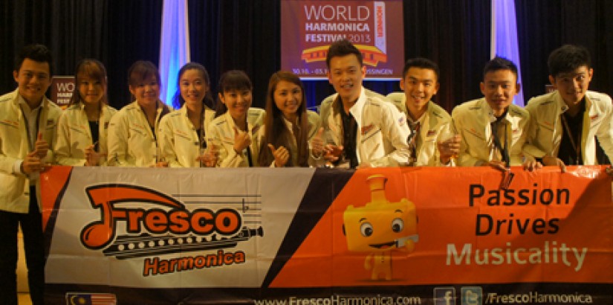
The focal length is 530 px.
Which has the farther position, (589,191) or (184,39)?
(184,39)

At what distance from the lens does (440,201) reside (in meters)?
3.25

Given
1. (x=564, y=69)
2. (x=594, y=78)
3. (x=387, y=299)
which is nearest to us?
(x=387, y=299)

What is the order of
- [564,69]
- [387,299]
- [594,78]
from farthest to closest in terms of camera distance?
1. [594,78]
2. [564,69]
3. [387,299]

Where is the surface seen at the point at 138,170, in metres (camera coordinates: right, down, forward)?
(-1.03, 0.11, 3.25)

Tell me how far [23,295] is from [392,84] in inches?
246

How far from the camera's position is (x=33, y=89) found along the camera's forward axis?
3.70 meters

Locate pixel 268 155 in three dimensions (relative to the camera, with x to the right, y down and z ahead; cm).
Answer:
(-27, 2, 375)

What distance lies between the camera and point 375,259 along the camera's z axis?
3.18 metres

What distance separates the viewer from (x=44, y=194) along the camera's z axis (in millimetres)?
3236

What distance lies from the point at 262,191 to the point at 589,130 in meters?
2.42

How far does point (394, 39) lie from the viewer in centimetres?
875

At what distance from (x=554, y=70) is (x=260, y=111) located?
2.20 metres

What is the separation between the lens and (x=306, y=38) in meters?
8.68

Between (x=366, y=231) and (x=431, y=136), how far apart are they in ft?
3.63

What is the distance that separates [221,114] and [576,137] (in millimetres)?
2652

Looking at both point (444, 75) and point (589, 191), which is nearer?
point (589, 191)

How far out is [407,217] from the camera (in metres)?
3.22

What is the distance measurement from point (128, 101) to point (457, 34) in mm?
5609

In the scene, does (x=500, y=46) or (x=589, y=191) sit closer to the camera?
(x=589, y=191)

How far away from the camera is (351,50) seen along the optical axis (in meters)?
3.68

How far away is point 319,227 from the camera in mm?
3207

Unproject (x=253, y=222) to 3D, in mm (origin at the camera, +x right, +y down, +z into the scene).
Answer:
(-323, 424, 3205)
